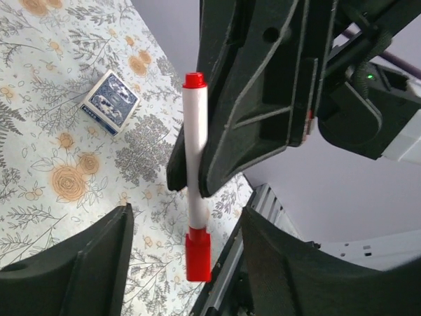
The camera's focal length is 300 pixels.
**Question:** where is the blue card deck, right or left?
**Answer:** left

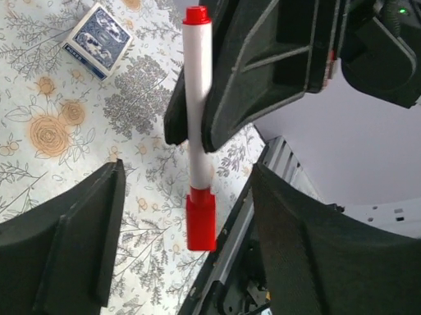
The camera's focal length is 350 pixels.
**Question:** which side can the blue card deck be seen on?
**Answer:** left

